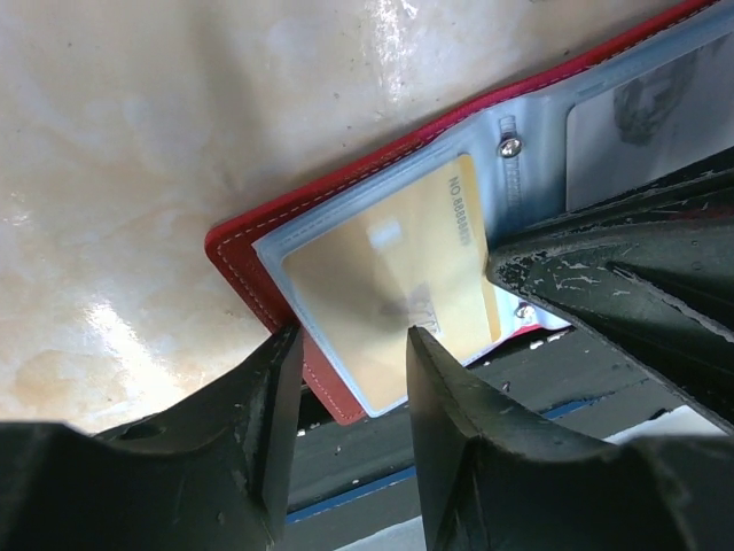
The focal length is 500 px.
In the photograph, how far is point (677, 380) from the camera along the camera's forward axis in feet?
0.417

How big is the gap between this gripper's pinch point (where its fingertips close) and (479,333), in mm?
49

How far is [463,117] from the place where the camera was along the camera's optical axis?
12.0 centimetres

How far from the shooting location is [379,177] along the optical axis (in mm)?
120

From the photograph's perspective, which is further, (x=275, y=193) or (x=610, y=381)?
(x=610, y=381)

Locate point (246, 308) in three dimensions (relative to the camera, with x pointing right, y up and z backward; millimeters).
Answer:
(-35, -9, -141)

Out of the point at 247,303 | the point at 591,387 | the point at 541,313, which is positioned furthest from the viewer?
the point at 591,387

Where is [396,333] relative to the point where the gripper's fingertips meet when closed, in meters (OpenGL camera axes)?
(0.014, 0.001, -0.005)

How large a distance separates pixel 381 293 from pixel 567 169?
0.060 meters

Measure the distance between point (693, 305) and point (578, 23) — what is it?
7.1 cm

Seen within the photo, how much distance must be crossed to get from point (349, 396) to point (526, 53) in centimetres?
11.9

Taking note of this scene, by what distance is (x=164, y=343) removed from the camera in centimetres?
13.9

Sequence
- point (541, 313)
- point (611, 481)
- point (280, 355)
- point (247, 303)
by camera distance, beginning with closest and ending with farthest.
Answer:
1. point (611, 481)
2. point (280, 355)
3. point (247, 303)
4. point (541, 313)

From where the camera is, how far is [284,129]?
0.359ft

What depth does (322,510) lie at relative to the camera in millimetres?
230

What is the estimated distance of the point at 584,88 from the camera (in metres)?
0.119

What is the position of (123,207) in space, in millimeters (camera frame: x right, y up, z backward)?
(-55, 15, -109)

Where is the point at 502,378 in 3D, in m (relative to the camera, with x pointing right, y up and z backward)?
(0.058, -0.044, -0.213)

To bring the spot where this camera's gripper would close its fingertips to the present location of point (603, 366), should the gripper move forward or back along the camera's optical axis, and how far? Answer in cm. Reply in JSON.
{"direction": "forward", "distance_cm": 8.6}

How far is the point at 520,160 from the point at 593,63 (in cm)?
2.7

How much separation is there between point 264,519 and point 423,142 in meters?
0.088

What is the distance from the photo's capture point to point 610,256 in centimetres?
12.4

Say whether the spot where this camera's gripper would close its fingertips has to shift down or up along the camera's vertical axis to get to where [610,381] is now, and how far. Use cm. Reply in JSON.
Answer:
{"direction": "down", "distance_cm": 3.2}

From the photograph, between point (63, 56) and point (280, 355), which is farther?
point (280, 355)

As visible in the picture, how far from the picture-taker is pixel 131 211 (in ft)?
0.361

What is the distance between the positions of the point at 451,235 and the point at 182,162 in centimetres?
7.2

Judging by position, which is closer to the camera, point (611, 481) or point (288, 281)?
point (611, 481)
